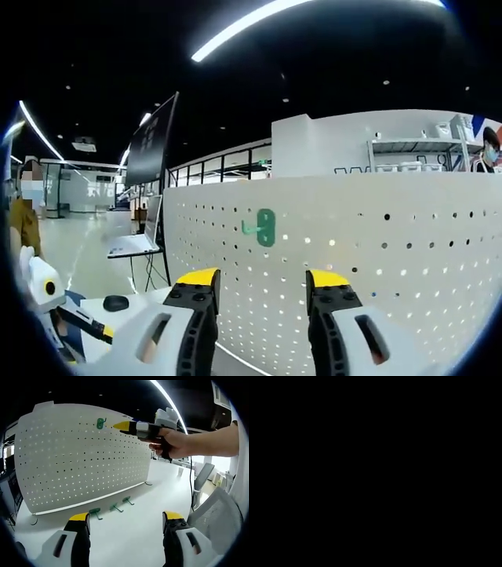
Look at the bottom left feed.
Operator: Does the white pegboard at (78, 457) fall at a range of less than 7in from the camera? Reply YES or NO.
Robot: NO
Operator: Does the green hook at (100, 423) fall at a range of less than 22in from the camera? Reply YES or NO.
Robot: YES
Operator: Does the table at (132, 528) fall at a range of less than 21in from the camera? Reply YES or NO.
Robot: YES
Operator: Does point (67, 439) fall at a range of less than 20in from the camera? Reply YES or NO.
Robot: YES
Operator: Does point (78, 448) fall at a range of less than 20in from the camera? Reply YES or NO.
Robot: YES
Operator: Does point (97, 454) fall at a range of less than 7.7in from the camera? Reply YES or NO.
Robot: NO
